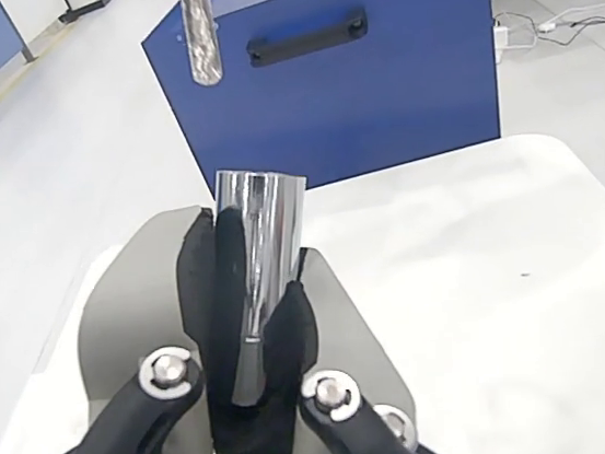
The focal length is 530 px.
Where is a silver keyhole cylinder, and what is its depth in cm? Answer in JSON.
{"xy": [269, 204], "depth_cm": 11.7}
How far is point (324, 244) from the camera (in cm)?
57.9
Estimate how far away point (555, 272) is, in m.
0.442
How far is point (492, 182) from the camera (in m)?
0.563
